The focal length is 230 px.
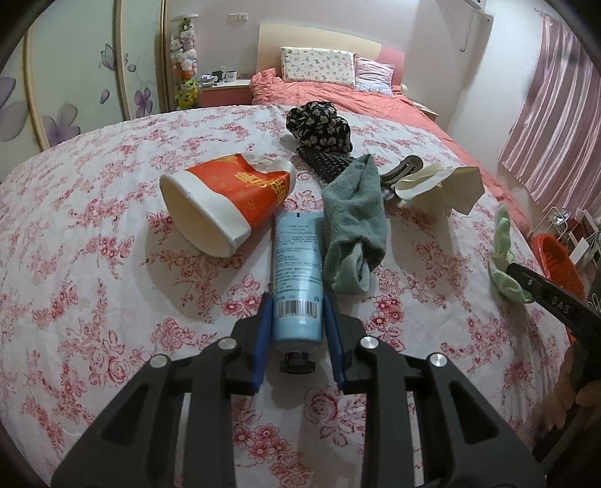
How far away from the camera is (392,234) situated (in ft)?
0.591

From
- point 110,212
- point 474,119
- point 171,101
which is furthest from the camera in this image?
point 474,119

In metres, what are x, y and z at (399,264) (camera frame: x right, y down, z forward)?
(0.075, 0.015, 0.160)

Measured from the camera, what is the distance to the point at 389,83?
1745 millimetres

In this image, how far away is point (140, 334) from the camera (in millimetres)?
103

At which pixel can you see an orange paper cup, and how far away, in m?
[225,203], 0.121 m

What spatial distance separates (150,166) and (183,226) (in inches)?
4.94

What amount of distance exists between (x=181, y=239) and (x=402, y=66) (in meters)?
2.701

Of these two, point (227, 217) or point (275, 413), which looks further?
point (227, 217)

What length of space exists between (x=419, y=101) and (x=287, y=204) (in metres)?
2.979

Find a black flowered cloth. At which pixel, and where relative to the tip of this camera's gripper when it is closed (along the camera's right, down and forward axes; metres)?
(319, 126), offset (0.022, -0.162, 0.093)

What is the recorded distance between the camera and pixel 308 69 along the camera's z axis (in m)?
1.537

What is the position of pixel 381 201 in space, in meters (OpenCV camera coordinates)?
(0.059, -0.031, 0.157)

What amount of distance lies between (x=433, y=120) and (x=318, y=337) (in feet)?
9.190

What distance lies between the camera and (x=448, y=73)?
1787mm

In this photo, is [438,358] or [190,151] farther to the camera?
[190,151]

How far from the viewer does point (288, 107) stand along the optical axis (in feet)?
1.148

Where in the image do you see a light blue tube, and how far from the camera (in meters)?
[298,263], 0.124 meters

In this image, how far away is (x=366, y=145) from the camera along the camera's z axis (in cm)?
28.8

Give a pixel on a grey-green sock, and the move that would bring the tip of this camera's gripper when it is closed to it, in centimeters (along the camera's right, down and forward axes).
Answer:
[355,229], offset (3.3, -4.4, 0.3)

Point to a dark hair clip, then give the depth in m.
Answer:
(404,169), 0.234 m

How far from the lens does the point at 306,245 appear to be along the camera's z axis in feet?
0.439
